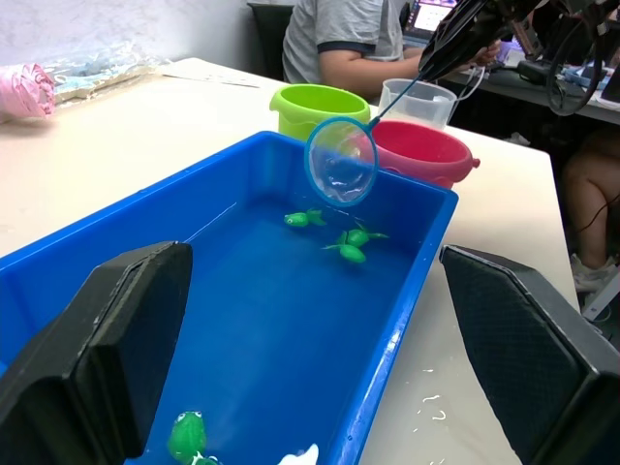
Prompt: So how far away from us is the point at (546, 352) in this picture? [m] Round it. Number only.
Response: 0.06

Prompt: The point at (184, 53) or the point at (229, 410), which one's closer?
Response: point at (229, 410)

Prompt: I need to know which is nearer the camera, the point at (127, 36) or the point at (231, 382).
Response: point at (231, 382)

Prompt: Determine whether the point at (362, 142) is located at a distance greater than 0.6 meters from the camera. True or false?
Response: False

